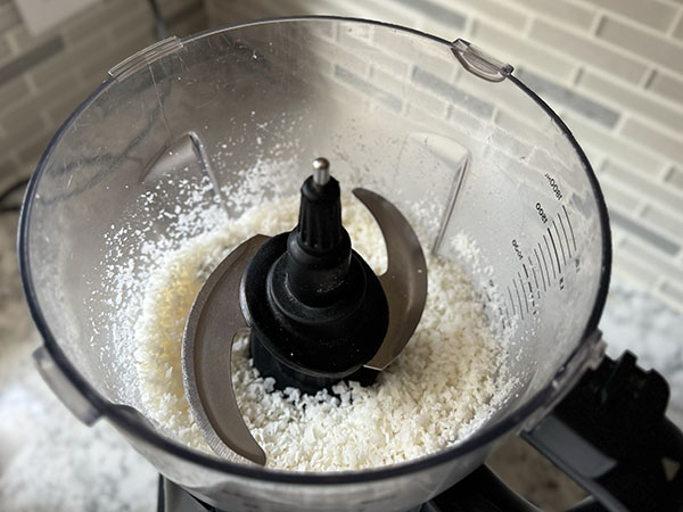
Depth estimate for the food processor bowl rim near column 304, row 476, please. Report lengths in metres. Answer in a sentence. In this image, the depth of the food processor bowl rim near column 304, row 476 is roughly 0.317 m.
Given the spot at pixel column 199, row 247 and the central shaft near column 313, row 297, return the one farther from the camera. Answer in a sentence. Of the two, the spot at pixel column 199, row 247 and the central shaft near column 313, row 297, the farther is the spot at pixel column 199, row 247.
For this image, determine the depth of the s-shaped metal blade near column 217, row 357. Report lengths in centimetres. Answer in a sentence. The depth of the s-shaped metal blade near column 217, row 357 is 40.0 cm.
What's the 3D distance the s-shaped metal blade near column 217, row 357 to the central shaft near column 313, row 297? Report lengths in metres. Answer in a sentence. The real-world distance between the s-shaped metal blade near column 217, row 357 and the central shaft near column 313, row 297 is approximately 0.052 m.
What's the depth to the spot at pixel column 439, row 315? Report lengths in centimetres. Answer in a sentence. The range from the camera to the spot at pixel column 439, row 315 is 43.7 cm.
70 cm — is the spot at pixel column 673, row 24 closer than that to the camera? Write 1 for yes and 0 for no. 1
